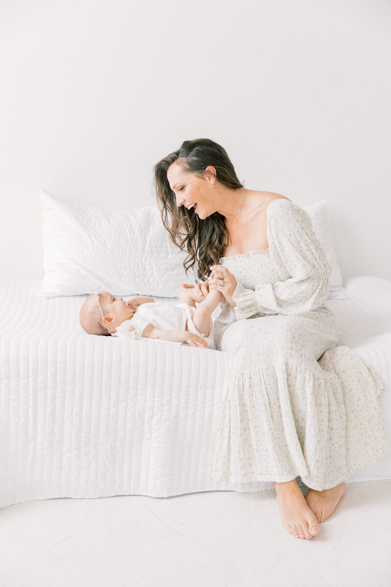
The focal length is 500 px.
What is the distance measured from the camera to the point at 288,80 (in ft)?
8.15

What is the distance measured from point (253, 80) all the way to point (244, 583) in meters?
2.16

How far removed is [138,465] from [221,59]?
6.23ft

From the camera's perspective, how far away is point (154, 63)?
7.67 feet

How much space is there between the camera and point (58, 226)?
2225 mm

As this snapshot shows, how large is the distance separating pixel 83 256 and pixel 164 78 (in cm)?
95

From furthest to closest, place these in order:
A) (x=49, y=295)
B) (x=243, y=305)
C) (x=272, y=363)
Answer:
(x=49, y=295) → (x=243, y=305) → (x=272, y=363)

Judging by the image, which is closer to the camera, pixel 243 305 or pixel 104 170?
pixel 243 305

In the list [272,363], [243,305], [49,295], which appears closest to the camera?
[272,363]

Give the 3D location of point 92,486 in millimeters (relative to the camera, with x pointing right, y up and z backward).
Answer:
(-312, -588, -1511)

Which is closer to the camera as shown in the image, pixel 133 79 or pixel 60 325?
pixel 60 325

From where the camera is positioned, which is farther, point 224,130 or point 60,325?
point 224,130

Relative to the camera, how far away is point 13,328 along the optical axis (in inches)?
65.8

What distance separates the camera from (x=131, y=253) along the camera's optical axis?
223cm

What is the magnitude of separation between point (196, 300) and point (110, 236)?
1.85 ft

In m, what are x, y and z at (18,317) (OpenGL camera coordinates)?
(-0.66, -0.09, -1.86)

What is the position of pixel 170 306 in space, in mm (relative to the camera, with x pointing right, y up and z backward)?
(-92, -46, -1823)

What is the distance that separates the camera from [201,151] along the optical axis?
179 cm

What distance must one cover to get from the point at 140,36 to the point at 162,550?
2.12 m

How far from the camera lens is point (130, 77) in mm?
2332

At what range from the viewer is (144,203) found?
2494 millimetres

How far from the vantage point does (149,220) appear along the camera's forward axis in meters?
2.30

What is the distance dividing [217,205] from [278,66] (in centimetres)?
106
